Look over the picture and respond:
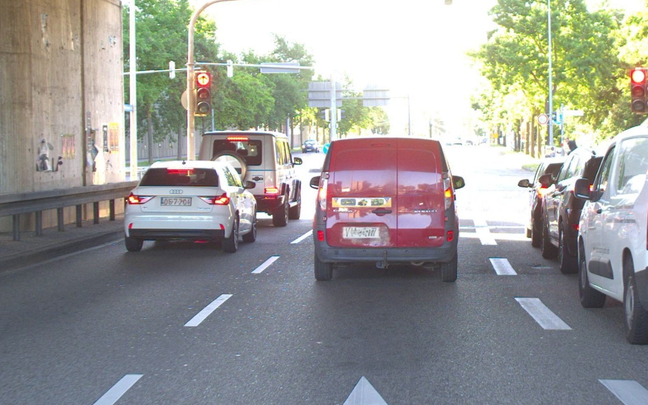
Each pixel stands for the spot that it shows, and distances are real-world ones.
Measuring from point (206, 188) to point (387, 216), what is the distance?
5.61m

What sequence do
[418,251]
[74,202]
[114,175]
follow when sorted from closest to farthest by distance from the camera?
[418,251], [74,202], [114,175]

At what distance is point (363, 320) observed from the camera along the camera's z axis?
45.9 ft

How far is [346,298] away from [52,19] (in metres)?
11.8

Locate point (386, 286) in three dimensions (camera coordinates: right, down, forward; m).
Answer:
(0.75, 1.00, 17.60)

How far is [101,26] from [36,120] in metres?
4.93

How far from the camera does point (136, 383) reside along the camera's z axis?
390 inches

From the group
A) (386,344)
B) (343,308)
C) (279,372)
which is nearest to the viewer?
(279,372)

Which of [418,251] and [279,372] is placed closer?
[279,372]

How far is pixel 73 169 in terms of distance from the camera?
2736cm

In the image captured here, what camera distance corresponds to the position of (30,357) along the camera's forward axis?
1130cm

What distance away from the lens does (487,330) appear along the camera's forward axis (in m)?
13.2

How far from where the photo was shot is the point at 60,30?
26.5 m

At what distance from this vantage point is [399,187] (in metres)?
17.4

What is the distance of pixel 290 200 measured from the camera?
2940cm

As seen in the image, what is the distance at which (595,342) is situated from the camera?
1243 cm

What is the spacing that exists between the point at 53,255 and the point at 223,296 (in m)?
5.35

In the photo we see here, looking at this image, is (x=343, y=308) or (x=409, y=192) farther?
(x=409, y=192)

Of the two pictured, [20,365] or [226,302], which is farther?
[226,302]

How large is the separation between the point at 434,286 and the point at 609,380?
24.3 ft

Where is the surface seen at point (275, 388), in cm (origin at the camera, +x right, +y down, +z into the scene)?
(-32, 124, 979)

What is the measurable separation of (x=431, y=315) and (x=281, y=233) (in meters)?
13.9

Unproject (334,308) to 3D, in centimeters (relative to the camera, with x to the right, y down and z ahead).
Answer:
(10, 108, 1508)
